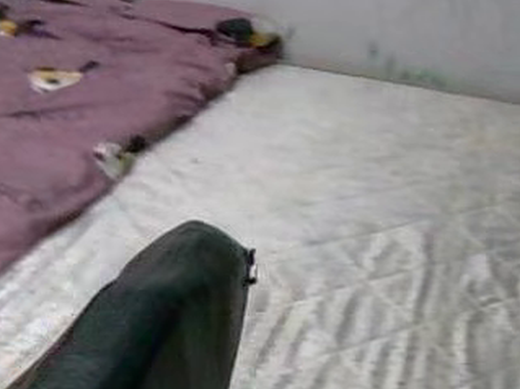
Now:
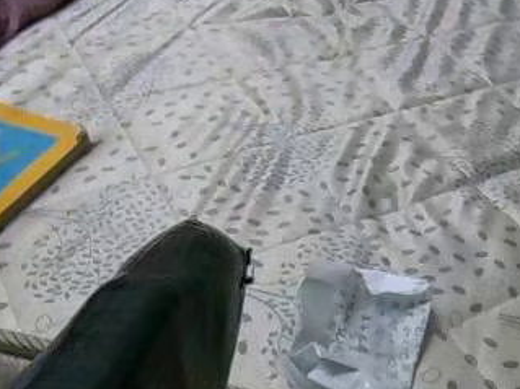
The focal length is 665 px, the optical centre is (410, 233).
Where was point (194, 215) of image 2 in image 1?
out of view
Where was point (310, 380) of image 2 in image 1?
out of view
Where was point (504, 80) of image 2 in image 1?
out of view
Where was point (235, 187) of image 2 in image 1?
out of view
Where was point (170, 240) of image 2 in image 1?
on the gripper
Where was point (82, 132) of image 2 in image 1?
out of view
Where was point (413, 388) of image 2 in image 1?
out of view
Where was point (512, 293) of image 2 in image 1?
out of view
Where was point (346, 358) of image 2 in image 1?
out of view
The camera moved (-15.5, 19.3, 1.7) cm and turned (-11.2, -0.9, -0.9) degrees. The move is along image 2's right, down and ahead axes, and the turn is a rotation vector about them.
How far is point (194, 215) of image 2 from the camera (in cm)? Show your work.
Match in image 1: out of view, so can't triangulate
Depth ≈ 40.9 cm
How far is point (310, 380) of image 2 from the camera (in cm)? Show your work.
Match in image 1: out of view, so can't triangulate
Depth ≈ 30.5 cm
